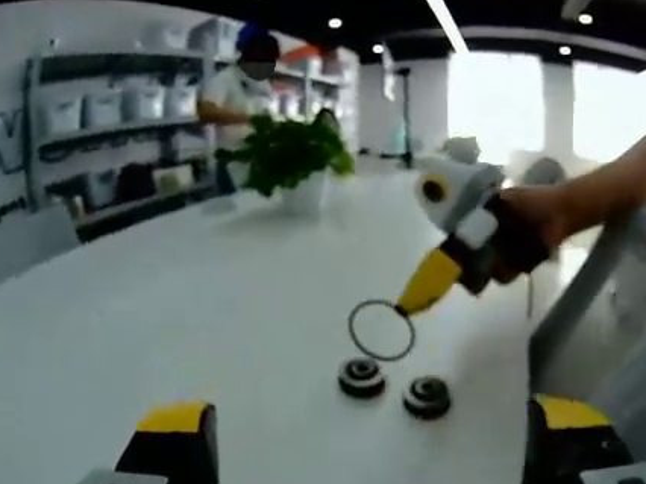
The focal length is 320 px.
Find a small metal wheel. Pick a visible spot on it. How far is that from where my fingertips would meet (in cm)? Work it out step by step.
Where the fingertips would meet: at (374, 406), depth: about 11.6 cm
Small metal wheel: at (360, 377), depth: about 27.6 cm
Forward = object depth - fingertip depth = 27.6 - 11.6 = 16.0 cm
Right of the fingertips: about -0.8 cm
Down from the fingertips: about 5.0 cm
Distance = sqrt(forward^2 + right^2 + down^2) = sqrt(16.0^2 + (-0.8)^2 + 5.0^2) = 16.8 cm
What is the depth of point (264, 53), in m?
1.407
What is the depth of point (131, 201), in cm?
178.8
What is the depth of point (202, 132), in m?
2.618
